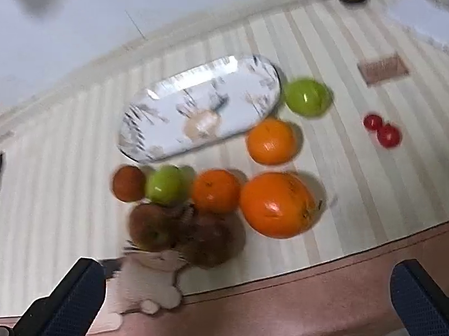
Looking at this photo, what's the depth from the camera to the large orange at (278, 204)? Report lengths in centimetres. About 36 centimetres.
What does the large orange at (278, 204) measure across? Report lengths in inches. About 3 inches.
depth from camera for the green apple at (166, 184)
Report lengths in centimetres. About 44 centimetres.
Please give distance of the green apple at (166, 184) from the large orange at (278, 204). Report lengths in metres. About 0.16 metres.
